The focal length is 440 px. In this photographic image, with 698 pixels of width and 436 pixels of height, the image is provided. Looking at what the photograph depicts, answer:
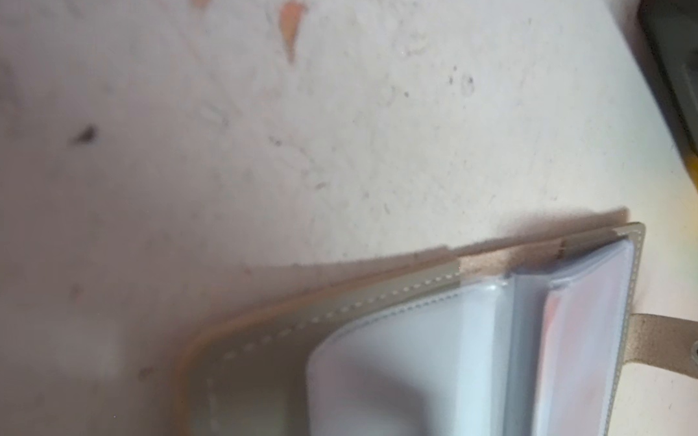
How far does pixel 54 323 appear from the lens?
59 millimetres

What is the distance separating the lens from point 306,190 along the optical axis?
0.073 meters

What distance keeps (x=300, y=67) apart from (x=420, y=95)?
0.94 inches

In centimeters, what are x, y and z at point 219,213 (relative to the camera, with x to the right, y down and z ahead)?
(-1.7, 0.0, 6.7)

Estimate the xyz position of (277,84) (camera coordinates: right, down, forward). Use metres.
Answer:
(-0.009, -0.018, 0.068)

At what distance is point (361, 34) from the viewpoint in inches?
2.90

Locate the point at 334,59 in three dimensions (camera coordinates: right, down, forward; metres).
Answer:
(-0.001, -0.023, 0.072)

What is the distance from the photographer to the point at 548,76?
0.102m

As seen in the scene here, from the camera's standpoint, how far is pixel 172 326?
0.066 metres

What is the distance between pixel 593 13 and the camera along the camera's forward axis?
110 mm

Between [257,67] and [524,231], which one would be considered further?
[524,231]

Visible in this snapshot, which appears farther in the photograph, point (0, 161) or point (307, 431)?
point (307, 431)

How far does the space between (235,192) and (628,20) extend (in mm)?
126

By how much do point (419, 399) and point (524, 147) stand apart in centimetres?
6.1

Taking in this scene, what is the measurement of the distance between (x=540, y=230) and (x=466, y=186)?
0.034 meters

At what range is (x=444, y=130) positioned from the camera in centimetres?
8.6

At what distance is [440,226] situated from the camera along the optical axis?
91 millimetres

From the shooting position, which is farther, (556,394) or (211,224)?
(556,394)

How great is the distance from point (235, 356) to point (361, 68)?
0.047 meters

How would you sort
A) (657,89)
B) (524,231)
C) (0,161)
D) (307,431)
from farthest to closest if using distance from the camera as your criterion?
(657,89) → (524,231) → (307,431) → (0,161)

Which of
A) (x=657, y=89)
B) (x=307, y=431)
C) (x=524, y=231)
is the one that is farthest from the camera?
(x=657, y=89)

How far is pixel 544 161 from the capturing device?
4.22 inches

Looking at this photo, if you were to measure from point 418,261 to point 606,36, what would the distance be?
0.087m
